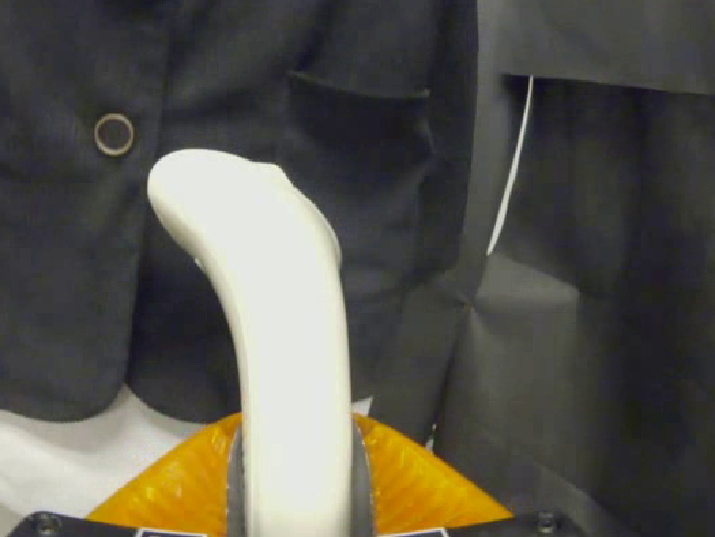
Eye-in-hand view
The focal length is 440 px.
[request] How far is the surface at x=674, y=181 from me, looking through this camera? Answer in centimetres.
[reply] 51.0 cm
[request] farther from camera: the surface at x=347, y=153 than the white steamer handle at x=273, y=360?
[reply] yes
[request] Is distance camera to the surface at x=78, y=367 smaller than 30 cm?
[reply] yes
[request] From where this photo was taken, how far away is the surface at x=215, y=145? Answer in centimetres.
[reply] 20.3 cm
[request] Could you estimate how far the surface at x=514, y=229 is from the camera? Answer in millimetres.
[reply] 863 mm
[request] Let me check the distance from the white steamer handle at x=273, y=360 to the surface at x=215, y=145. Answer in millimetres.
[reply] 140 mm
